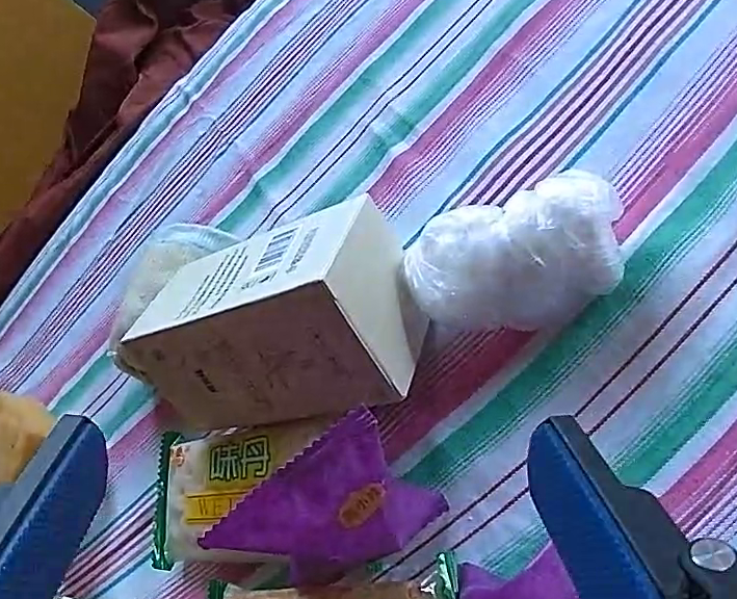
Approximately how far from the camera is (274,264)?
21.1 centimetres

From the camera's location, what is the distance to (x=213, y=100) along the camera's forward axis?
1.285ft

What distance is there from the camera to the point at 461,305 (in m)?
0.20

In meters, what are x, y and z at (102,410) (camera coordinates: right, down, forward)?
(-0.147, 0.064, 0.332)

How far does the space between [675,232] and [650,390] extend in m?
0.05

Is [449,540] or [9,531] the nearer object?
[9,531]

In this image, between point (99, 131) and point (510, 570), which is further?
point (99, 131)

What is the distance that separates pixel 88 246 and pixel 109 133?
6.20 inches

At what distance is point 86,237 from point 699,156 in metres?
0.39

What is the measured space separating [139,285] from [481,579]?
0.20 metres

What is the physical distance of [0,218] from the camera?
0.91 metres

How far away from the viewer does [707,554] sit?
76mm

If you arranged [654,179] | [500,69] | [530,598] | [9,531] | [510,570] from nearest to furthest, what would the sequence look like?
[9,531], [530,598], [510,570], [654,179], [500,69]

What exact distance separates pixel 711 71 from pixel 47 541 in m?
0.24

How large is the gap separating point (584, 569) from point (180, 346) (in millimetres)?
165

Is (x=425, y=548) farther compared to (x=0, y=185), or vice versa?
(x=0, y=185)

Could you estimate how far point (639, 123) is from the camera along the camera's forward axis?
215 mm

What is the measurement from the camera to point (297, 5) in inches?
15.07

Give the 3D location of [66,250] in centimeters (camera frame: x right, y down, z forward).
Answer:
(-22.2, -3.4, 43.2)

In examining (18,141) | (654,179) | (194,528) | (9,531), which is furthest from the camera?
(18,141)

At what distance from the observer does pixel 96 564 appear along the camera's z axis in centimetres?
28.3

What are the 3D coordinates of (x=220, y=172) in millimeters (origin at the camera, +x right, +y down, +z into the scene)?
(-85, -73, 355)

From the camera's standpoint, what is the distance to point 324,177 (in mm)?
302
